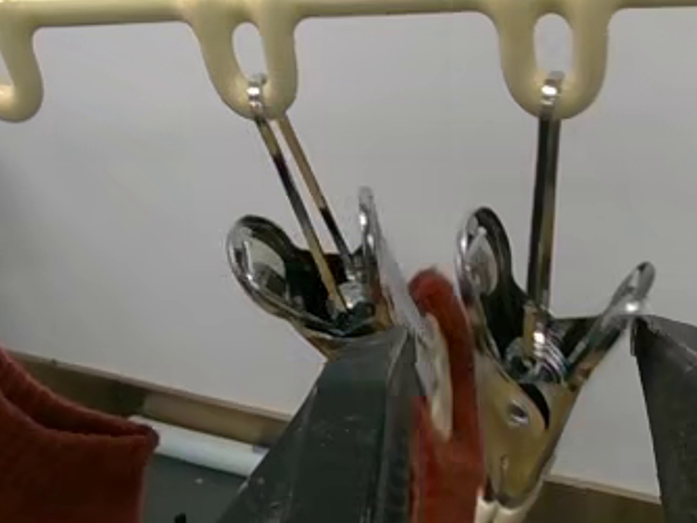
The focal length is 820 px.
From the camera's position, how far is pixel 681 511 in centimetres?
8.2

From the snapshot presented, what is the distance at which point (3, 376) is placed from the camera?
20.7 cm

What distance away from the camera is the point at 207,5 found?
161mm

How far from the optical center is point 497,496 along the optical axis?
0.470 ft

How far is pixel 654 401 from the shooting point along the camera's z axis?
95 mm

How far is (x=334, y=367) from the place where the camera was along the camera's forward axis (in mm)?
86

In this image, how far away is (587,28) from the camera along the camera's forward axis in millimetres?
129

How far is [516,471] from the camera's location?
14.1 centimetres
